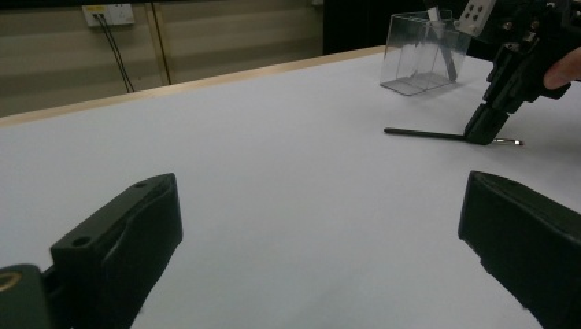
1. Let me know whether point <202, 258> is farther from the camera than 0.3 m. Return JSON.
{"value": false}
2. Let me know whether point <437, 213> is farther from the camera than 0.2 m. Return JSON.
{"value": true}
3. Let me know whether point <559, 119> is farther from the camera than 0.9 m. Return JSON.
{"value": false}
4. Let me know whether point <413, 44> is farther from the camera than 0.91 m. Return JSON.
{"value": false}
5. Let me know whether point <125, 311> is farther from the camera than 0.03 m. Return JSON.
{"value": true}
6. Let me know whether point <424, 284> is farther from the camera than 0.29 m. Return JSON.
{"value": false}
